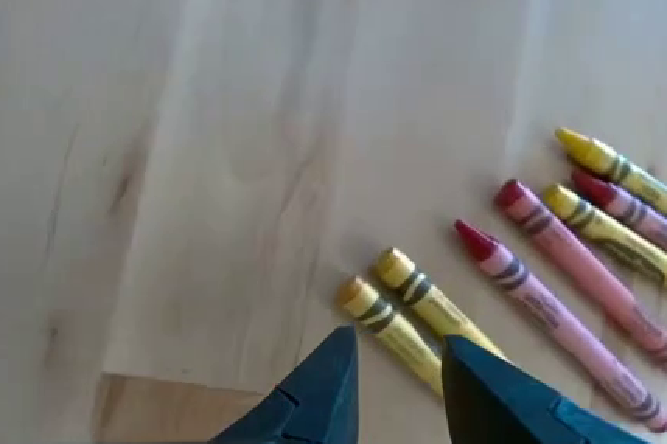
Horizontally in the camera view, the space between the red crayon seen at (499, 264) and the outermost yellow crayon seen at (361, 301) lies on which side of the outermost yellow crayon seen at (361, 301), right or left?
right

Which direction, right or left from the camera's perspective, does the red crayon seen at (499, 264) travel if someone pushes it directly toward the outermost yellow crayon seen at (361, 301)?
left

